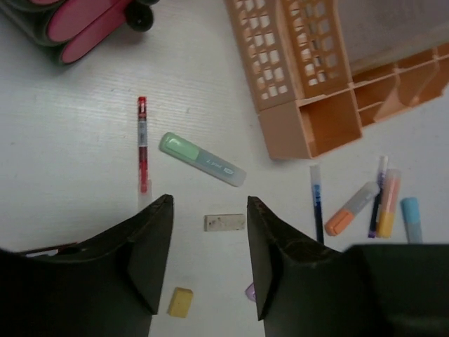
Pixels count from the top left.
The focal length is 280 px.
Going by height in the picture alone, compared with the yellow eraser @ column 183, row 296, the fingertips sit higher.
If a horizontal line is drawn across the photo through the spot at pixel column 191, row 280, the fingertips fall above it.
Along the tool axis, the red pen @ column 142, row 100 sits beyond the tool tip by 18.5 centimetres.
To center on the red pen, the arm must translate left.
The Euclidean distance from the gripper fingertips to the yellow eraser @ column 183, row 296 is 24.4 centimetres.
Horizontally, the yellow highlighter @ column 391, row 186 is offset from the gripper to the right.
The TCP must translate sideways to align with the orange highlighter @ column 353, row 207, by 21.7 centimetres right.
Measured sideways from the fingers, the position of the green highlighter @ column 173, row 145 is 5.0 centimetres left.
